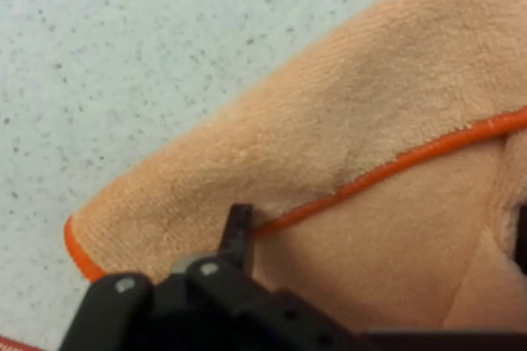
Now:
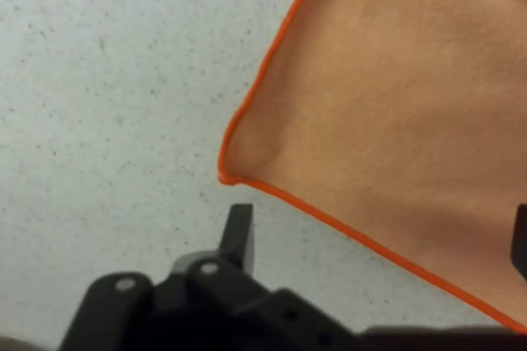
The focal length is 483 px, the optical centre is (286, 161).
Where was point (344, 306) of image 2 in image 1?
hidden
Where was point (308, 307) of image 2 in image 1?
on the gripper
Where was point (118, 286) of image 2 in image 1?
on the gripper
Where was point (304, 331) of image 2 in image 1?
on the gripper
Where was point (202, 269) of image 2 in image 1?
on the gripper
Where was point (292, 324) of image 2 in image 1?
on the gripper
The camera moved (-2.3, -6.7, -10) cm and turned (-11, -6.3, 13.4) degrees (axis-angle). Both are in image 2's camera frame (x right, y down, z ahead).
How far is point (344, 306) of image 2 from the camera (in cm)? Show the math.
In image 1: hidden, so can't triangulate
Depth by eye ≈ 29.3 cm
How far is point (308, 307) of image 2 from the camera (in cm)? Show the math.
In image 1: it moves with the camera, so can't triangulate
Depth by eye ≈ 9.4 cm
